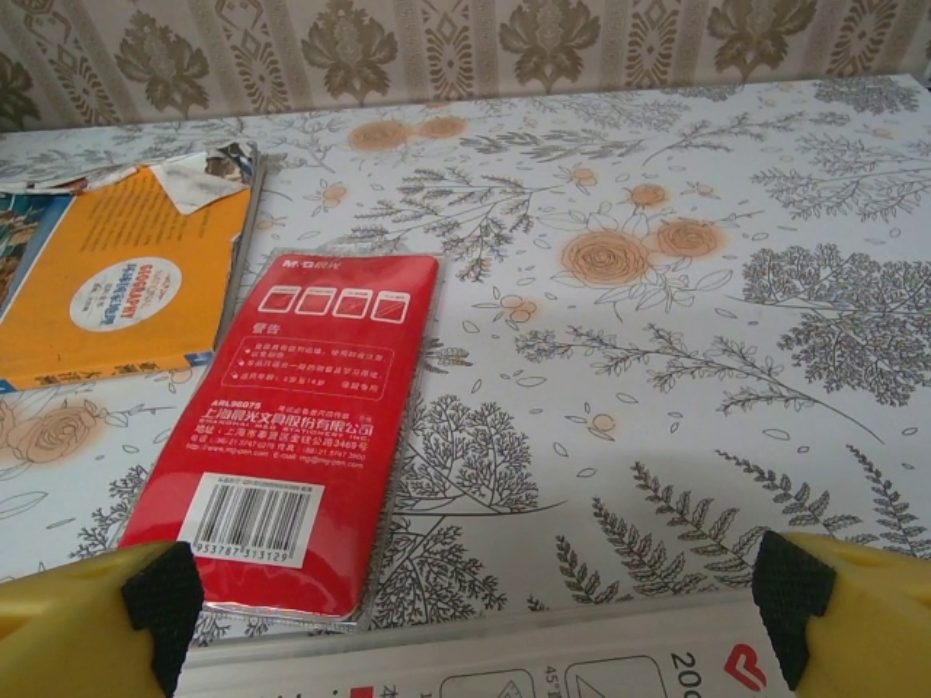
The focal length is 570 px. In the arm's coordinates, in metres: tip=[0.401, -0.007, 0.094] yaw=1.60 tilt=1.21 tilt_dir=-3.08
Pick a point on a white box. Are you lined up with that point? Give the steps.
White box: pixel (509, 662)
Going straight down, the gripper lands at: (500, 688)
Error right in the picture ≈ 0.003 m
Error up in the picture ≈ 0.006 m
Picture right, in the arm's axes = (cos(yaw), sin(yaw)) = (cos(1.60), sin(1.60)) = (-0.029, 1.000)
Picture up, in the arm's axes = (-sin(yaw), cos(yaw)) = (-1.000, -0.029)
Move = error right × picture right + error up × picture up = 0.003 × (-0.029, 1.000) + 0.006 × (-1.000, -0.029) = (-0.006, 0.003) m
New position = tip + move = (0.401, -0.007) + (-0.006, 0.003) = (0.395, -0.004) m
Length of the move = √((-0.006)² + 0.003²) = 0.007 m
Lined up (within 0.02 m)? 0.007 < 0.02, so yes
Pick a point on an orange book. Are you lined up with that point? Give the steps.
Orange book: pixel (117, 284)
Going straight down, the gripper lands at: (500, 688)
Error right in the picture ≈ -0.172 m
Error up in the picture ≈ 0.169 m
Picture right, in the arm's axes = (cos(yaw), sin(yaw)) = (cos(1.60), sin(1.60)) = (-0.029, 1.000)
Picture up, in the arm's axes = (-sin(yaw), cos(yaw)) = (-1.000, -0.029)
Move = error right × picture right + error up × picture up = -0.172 × (-0.029, 1.000) + 0.169 × (-1.000, -0.029) = (-0.164, -0.177) m
New position = tip + move = (0.401, -0.007) + (-0.164, -0.177) = (0.237, -0.184) m
Length of the move = √((-0.164)² + (-0.177)²) = 0.241 m
Lined up (within 0.02 m)? 0.241 ≥ 0.02, so no
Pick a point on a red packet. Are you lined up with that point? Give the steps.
Red packet: pixel (285, 451)
Going straight down, the gripper lands at: (500, 688)
Error right in the picture ≈ -0.069 m
Error up in the picture ≈ 0.070 m
Picture right, in the arm's axes = (cos(yaw), sin(yaw)) = (cos(1.60), sin(1.60)) = (-0.029, 1.000)
Picture up, in the arm's axes = (-sin(yaw), cos(yaw)) = (-1.000, -0.029)
Move = error right × picture right + error up × picture up = -0.069 × (-0.029, 1.000) + 0.070 × (-1.000, -0.029) = (-0.068, -0.071) m
New position = tip + move = (0.401, -0.007) + (-0.068, -0.071) = (0.333, -0.078) m
Length of the move = √((-0.068)² + (-0.071)²) = 0.098 m
Lined up (within 0.02 m)? 0.098 ≥ 0.02, so no
